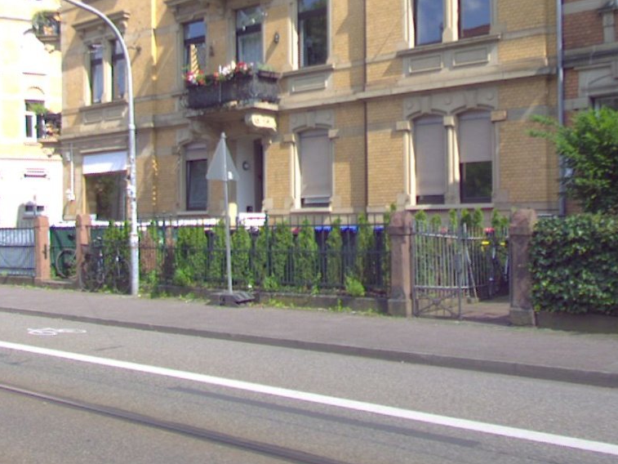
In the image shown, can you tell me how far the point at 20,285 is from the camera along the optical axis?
1935 cm

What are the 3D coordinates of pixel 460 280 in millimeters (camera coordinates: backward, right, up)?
(-11780, 2162, -675)

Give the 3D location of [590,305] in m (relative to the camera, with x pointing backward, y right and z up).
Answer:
(-10.55, 3.59, -0.90)

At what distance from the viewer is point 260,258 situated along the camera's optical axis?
49.2ft

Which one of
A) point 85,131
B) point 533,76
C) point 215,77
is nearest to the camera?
point 533,76

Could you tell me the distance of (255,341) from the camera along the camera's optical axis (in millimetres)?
10926

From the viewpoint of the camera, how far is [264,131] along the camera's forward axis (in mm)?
22181

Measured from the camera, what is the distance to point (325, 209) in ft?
70.4

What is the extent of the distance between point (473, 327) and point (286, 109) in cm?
1141

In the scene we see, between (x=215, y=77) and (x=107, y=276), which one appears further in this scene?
(x=215, y=77)

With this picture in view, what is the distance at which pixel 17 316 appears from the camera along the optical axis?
14.7m

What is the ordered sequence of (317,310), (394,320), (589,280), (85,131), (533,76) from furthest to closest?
(85,131)
(533,76)
(317,310)
(394,320)
(589,280)

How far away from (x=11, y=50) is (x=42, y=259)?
1152 inches

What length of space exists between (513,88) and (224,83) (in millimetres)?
7871

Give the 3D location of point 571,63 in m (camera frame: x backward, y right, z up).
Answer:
(-16.82, 5.38, 3.37)

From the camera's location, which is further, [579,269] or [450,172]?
[450,172]

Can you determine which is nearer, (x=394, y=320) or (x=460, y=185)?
(x=394, y=320)

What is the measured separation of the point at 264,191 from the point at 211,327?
12.2 meters

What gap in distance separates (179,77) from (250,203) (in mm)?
4473

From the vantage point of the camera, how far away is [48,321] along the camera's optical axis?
14104mm

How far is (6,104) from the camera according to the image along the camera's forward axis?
44.0 metres

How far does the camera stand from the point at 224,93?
21953 millimetres

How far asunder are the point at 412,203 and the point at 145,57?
35.5ft
